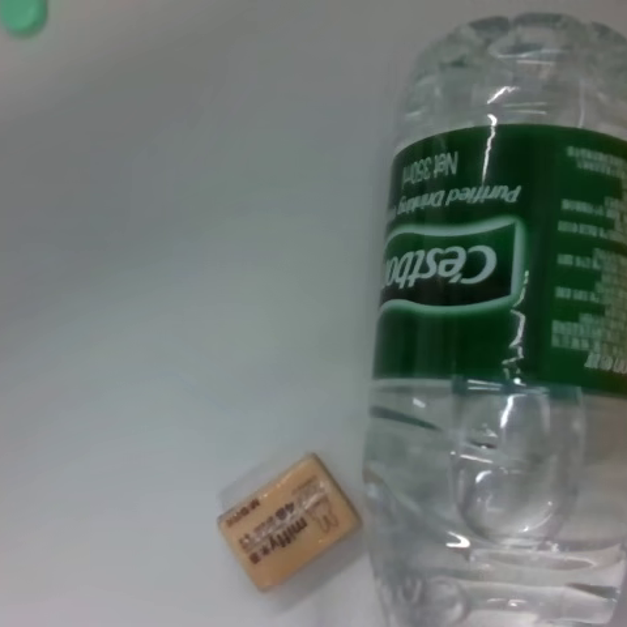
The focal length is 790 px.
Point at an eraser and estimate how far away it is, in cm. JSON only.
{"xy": [299, 515], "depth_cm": 21.2}
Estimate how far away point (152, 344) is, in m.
0.234
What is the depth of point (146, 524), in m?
0.225
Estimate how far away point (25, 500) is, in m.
0.232
